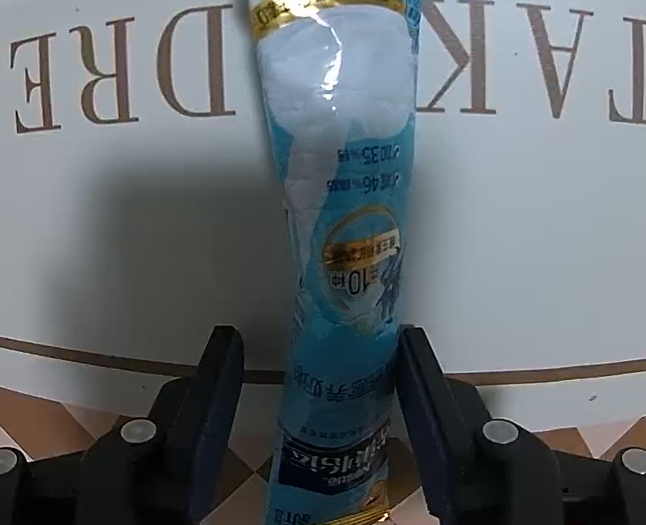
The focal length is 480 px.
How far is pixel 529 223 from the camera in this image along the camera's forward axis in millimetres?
116

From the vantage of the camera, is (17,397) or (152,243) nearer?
(152,243)

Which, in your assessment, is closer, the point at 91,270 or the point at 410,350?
the point at 410,350

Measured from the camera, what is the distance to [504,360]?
130mm

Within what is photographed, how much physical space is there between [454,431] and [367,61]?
6.9 centimetres

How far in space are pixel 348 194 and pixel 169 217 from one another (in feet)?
0.188

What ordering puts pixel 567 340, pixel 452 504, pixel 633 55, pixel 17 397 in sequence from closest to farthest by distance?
pixel 452 504 → pixel 633 55 → pixel 567 340 → pixel 17 397

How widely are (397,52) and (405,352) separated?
65 mm

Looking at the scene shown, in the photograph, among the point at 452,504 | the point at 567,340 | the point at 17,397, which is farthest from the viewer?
the point at 17,397

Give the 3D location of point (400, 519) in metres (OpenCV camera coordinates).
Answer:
(0.028, 0.096, 0.156)

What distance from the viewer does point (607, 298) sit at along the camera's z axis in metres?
0.121

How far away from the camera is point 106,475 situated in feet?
0.216

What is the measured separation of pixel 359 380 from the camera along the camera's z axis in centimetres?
10.7

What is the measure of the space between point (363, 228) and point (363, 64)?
31mm

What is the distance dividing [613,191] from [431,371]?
0.070m

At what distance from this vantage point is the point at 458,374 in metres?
0.133

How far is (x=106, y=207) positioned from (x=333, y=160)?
0.240ft

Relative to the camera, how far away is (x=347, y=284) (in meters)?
0.096

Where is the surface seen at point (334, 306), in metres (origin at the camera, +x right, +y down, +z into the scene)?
(0.002, 0.009, 0.098)

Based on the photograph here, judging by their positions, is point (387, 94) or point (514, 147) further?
point (514, 147)

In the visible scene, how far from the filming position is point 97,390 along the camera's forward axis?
147 mm

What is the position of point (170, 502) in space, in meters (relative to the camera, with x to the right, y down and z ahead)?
(-0.024, 0.039, 0.067)

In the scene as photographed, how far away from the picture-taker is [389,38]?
82 mm
